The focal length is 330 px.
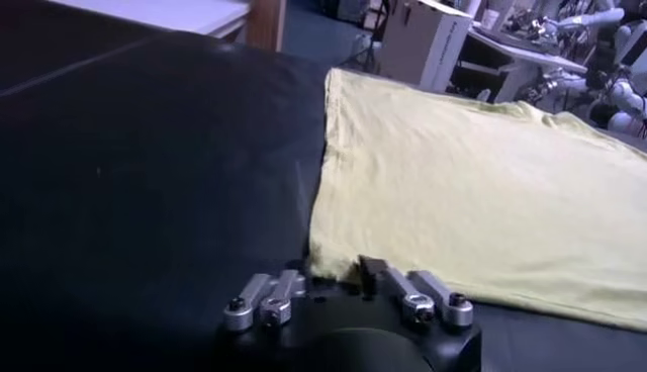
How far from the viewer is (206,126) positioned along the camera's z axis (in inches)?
14.30

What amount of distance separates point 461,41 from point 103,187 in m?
1.260

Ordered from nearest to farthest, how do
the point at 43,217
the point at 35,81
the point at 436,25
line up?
the point at 43,217, the point at 35,81, the point at 436,25

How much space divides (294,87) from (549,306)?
0.418 m

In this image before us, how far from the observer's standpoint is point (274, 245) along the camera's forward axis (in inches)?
9.73

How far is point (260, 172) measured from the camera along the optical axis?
0.317m

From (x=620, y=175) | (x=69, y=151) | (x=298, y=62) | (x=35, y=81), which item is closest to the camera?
(x=69, y=151)

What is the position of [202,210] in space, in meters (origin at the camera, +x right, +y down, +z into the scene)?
(-0.095, 0.018, 0.260)

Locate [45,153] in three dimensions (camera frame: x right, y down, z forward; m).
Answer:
(-0.232, -0.028, 0.274)

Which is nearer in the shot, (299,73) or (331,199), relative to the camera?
(331,199)

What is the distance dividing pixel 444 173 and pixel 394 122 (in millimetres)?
123

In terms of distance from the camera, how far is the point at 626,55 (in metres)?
1.720

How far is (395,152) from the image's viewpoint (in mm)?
397

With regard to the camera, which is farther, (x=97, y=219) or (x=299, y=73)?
(x=299, y=73)

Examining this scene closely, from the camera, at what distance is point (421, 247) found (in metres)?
0.275

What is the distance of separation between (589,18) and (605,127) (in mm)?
915

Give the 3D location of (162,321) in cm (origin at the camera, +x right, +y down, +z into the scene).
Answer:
(-9.1, 7.6, 18.6)

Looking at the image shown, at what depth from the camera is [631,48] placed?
1707mm

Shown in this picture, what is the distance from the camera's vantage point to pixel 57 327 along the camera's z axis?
0.171 metres

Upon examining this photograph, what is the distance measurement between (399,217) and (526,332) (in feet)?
0.410

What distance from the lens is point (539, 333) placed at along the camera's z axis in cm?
23.1

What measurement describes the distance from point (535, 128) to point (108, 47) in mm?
699

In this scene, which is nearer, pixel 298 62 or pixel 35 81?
pixel 35 81
